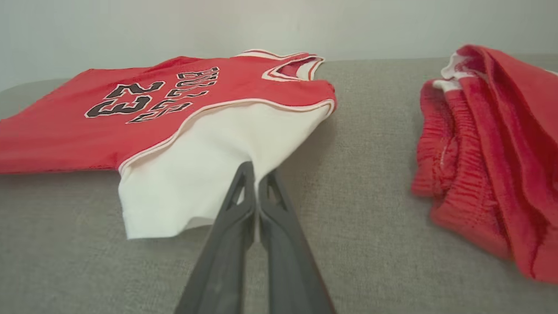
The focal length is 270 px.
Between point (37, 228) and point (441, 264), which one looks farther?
point (37, 228)

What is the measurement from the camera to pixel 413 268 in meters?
0.14

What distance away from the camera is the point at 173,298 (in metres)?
0.15

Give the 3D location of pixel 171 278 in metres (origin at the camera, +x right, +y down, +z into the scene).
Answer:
(-0.062, 0.070, 0.156)

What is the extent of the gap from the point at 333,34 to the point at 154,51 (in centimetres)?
36.8

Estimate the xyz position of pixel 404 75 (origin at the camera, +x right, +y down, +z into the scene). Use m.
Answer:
(0.131, -0.085, 0.282)

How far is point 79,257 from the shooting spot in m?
0.17

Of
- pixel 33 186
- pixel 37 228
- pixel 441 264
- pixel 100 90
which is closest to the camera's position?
pixel 441 264

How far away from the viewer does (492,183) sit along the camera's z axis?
0.461ft

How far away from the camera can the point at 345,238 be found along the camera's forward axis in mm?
159

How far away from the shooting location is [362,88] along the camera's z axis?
0.27m

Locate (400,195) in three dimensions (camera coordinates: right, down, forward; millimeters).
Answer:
(76, 24, 174)

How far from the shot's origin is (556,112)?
0.14 m

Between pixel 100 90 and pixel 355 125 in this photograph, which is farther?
pixel 100 90

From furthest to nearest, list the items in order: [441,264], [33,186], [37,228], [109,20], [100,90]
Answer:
1. [109,20]
2. [100,90]
3. [33,186]
4. [37,228]
5. [441,264]

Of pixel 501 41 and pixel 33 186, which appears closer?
pixel 33 186

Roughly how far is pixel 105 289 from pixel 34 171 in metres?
0.14

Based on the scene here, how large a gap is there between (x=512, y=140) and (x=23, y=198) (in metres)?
0.35

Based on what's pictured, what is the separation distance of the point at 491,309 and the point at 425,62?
255mm

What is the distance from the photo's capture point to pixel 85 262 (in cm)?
16.9

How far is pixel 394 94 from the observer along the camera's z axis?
0.832ft

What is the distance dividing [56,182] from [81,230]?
0.07 metres

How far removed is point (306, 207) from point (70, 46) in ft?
2.31
